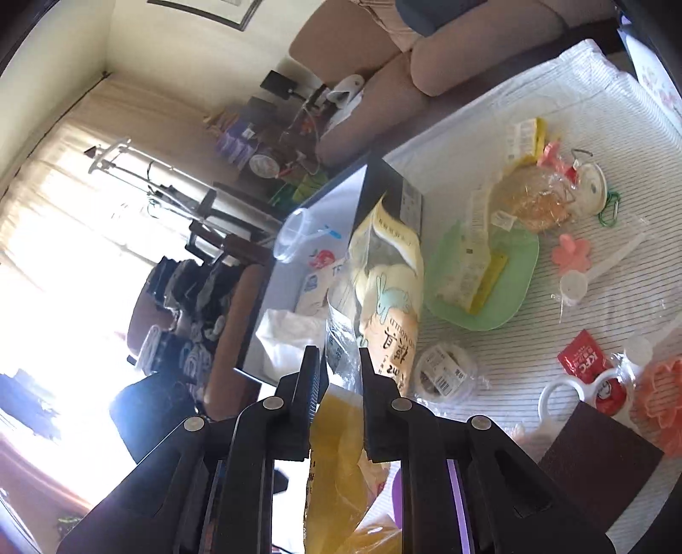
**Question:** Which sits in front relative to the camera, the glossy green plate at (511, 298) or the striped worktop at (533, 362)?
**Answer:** the striped worktop

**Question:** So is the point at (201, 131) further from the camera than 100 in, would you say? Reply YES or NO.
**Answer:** NO

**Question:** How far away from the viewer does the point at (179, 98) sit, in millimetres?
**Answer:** 1588 mm

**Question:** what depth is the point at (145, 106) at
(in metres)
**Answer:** 1.440 m

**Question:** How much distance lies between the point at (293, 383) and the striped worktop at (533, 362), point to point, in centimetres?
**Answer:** 21.8 cm

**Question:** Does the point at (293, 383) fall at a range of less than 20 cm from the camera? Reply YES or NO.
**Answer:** YES

